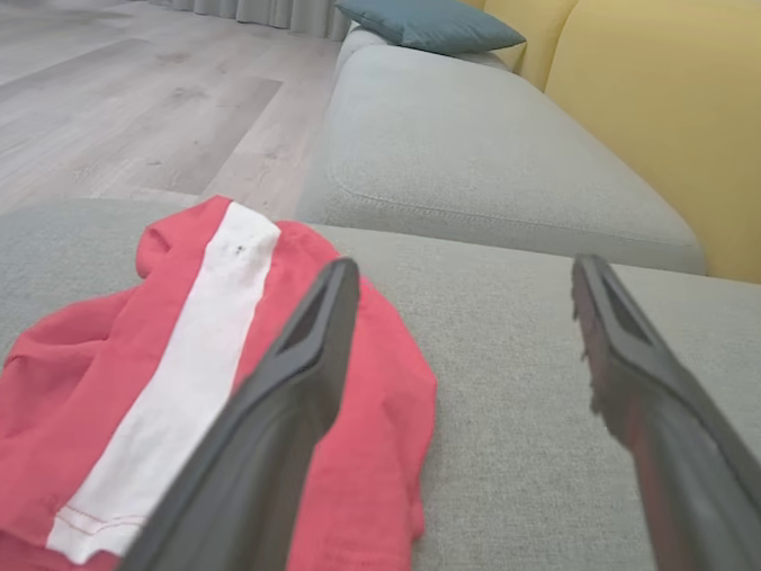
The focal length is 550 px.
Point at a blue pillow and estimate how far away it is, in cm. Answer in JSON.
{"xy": [424, 23], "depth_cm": 166.3}
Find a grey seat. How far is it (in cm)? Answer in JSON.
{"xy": [455, 160], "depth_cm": 75.6}
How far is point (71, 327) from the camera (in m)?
0.258
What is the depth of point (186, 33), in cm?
279.5
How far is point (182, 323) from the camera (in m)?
0.278
